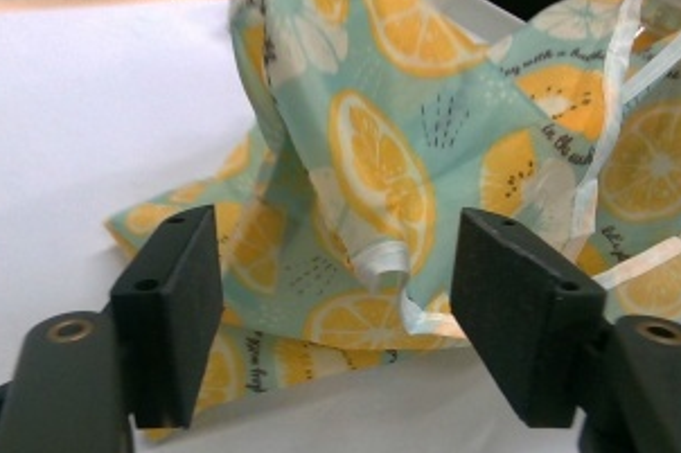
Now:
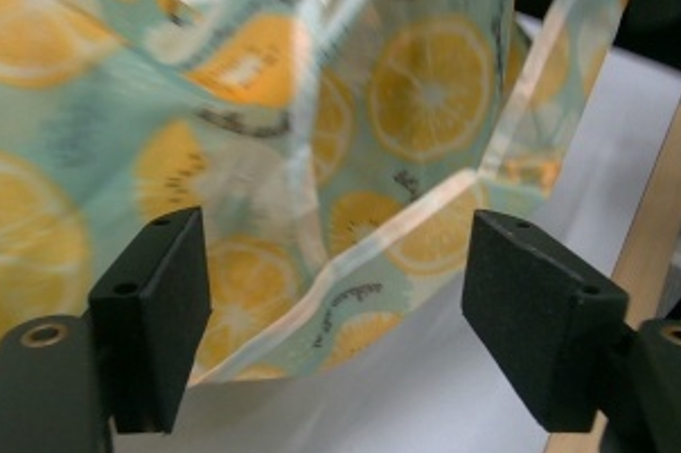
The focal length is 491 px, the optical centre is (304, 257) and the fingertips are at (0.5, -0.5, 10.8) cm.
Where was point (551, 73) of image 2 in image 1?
out of view
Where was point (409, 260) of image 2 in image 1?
[630, 301]
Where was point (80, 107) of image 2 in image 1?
[450, 99]
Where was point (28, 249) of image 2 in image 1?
[396, 202]
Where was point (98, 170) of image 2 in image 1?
[452, 154]
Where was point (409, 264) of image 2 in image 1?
[630, 305]
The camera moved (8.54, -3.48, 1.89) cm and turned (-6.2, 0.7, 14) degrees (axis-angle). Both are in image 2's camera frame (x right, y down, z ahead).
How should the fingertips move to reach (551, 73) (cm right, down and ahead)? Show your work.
Same point in image 1: out of view, so can't triangulate
Estimated depth: about 18.4 cm
Right of the camera = (x - centre x) * depth / focal length = (551 - 304) * 18.4 / 491 = 9.3 cm
Down from the camera = (y - centre y) * depth / focal length = (73 - 257) * 18.4 / 491 = -6.9 cm
Offset = (right, down, depth) - fingertips = (9.3, -6.9, 18.4) - (0.5, -0.5, 10.8) = (8.8, -6.4, 7.6) cm
Between the fingers? no
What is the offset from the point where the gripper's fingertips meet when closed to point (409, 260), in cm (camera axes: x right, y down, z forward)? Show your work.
Same point in image 1: (630, 301)
Lens distortion: small
With the camera's turn undone = (630, 301) rotated by (6.2, -0.7, -14) degrees = (618, 169)
Parallax in x = 618 - 409 = 209 px
Pixels from centre = 618 - 304 = 314 px
Depth = (focal length * move right - pixels from centre * move ahead) / parallax = (491 * 8.54 - 314 * 1.89) / 209 = (4193.14 - 593.46) / 209 = 3599.68 / 209 = 17.2 cm
Right of the camera = (x - centre x) * depth / focal length = (409 - 304) * 17.2 / 491 = 3.7 cm
Down from the camera = (y - centre y) * depth / focal length = (260 - 257) * 17.2 / 491 = 0.1 cm
Offset = (right, down, depth) - fingertips = (3.7, 0.1, 17.2) - (0.5, -0.5, 10.8) = (3.2, 0.6, 6.4) cm
Between the fingers? no
